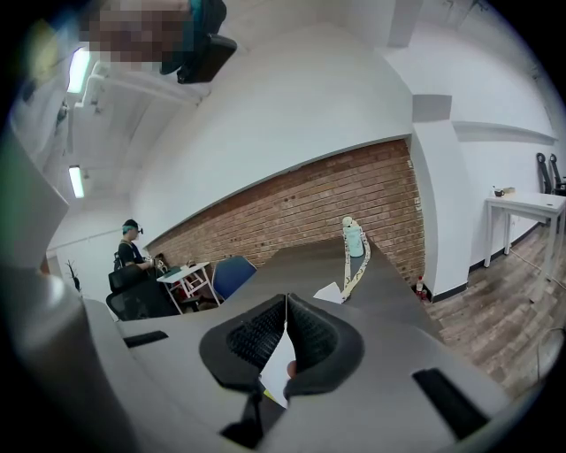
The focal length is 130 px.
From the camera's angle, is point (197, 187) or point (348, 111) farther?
point (197, 187)

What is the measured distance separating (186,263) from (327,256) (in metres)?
2.696

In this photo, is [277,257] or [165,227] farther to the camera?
[165,227]

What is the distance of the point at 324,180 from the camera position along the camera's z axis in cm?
116.4

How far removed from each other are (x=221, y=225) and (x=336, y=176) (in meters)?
1.505

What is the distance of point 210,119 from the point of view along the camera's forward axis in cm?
125.0

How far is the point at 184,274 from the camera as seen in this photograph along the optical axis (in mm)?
1649

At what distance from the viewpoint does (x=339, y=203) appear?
45.88 inches

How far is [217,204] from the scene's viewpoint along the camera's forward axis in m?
1.645

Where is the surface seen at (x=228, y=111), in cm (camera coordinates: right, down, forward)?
(-61.8, -132.5, 115.8)

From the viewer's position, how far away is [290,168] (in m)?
1.132

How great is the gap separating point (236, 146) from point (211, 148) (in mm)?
386

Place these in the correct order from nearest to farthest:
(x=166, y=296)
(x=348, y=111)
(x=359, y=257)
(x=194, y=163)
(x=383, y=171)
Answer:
(x=359, y=257) → (x=348, y=111) → (x=383, y=171) → (x=194, y=163) → (x=166, y=296)

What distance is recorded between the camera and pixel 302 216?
1.306 metres

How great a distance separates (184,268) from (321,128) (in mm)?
2733

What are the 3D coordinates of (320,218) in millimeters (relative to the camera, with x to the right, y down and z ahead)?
(363, -92, 1251)

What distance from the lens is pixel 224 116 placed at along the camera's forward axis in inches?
46.76

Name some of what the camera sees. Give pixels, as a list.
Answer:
- white sheet [277,371]
